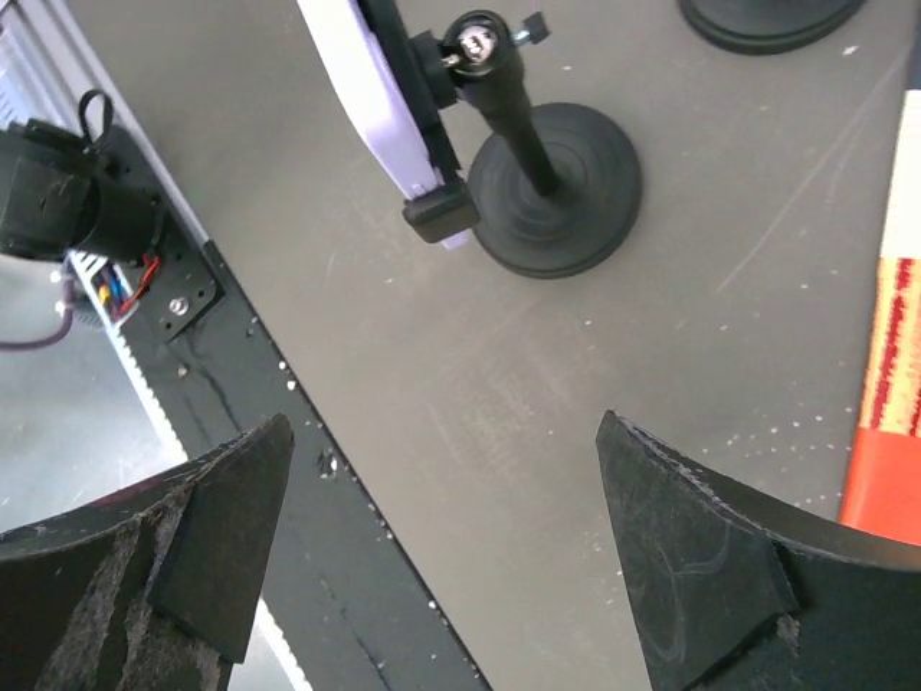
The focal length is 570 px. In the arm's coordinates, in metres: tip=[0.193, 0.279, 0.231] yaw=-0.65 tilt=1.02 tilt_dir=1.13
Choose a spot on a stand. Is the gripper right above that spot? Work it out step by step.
Stand: at (756, 28)
Where the gripper would land: (559, 419)
Gap right in the picture ~ 0.118 m
Gap up in the picture ~ 0.224 m
Picture right, in the arm's axes = (cos(yaw), sin(yaw)) = (cos(-0.65), sin(-0.65)) = (0.796, -0.605)
Picture up, in the arm's axes = (-sin(yaw), cos(yaw)) = (0.605, 0.796)
Move = gap right * picture right + gap up * picture up = 0.118 * (0.796, -0.605) + 0.224 * (0.605, 0.796) = (0.229, 0.107) m
Goal = tip + move = (0.193, 0.279) + (0.229, 0.107) = (0.422, 0.386) m
Distance to move = sqrt(0.229**2 + 0.107**2) = 0.253 m
Lined up (within 0.02 m)? 0.253 >= 0.02, so no
